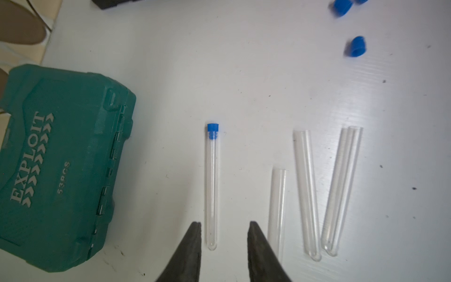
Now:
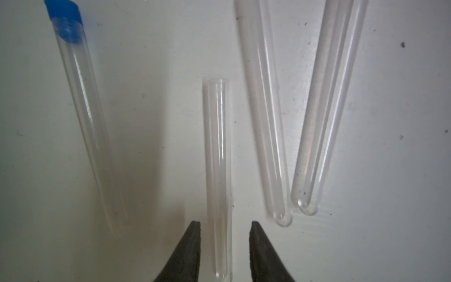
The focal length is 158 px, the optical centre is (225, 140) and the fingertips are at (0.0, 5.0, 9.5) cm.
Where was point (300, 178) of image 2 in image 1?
[326, 231]
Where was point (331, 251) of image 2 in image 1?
out of view
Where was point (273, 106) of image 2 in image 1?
[311, 186]
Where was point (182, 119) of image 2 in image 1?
[259, 184]
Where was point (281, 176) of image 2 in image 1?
[314, 227]
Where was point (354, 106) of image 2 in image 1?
[358, 193]
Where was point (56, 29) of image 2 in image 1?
[208, 135]
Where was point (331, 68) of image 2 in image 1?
[343, 171]
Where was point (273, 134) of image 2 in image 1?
[311, 202]
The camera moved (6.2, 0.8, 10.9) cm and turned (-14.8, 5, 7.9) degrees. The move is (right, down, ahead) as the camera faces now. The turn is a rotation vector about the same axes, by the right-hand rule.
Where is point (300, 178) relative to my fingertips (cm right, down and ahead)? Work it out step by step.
Match in image 1: (326, 231)
Lens distortion: small
Without the rotation = (326, 231) rotated by (14.8, -5, -7.9) degrees = (307, 169)
Shift in y = 169 − 178 = -9 px, too small to triangulate
Estimated depth ≈ 11.6 cm
Right of the camera ≈ 5.5 cm
Down from the camera ≈ 2.6 cm
Offset = (right, down, depth) − fingertips = (5.5, 2.6, 11.6) − (0.0, 5.0, 9.5) = (5.5, -2.4, 2.1) cm
Between the fingers? no
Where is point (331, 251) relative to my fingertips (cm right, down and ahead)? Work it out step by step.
Match in image 1: out of view, so can't triangulate
Estimated depth ≈ 12.3 cm
Right of the camera ≈ 8.3 cm
Down from the camera ≈ 8.1 cm
Offset = (right, down, depth) − fingertips = (8.3, 8.1, 12.3) − (0.0, 5.0, 9.5) = (8.3, 3.1, 2.8) cm
Between the fingers? no
